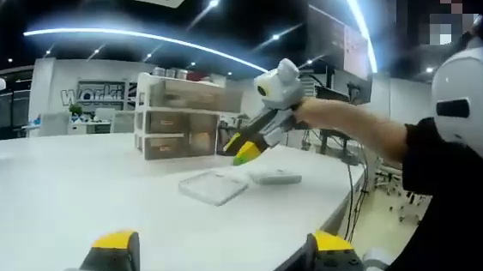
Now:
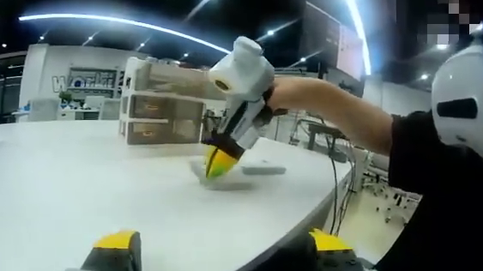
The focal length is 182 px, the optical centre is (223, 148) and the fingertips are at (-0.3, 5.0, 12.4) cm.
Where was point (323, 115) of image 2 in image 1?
[341, 128]
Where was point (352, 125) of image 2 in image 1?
[368, 137]
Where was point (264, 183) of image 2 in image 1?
[281, 192]
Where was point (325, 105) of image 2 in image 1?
[343, 119]
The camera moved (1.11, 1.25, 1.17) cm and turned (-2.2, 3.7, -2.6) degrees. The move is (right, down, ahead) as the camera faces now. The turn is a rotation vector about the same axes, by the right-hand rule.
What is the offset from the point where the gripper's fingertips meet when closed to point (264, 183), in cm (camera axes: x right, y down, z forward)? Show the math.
Match in image 1: (281, 192)
Lens distortion: small
With the camera's turn undone = (281, 192) rotated by (2.2, -3.7, 2.6) degrees = (266, 186)
Shift in y = 186 - 183 = 3 px, too small to triangulate
Depth by eye ≈ 32.3 cm
Right of the camera ≈ 7.6 cm
Down from the camera ≈ 6.4 cm
From the fingertips = (right, down, depth) - fingertips = (7.6, 6.4, 32.3) - (-0.3, 5.0, 12.4) = (7.9, 1.4, 19.9) cm
Would the fingertips close on that exact spot? no
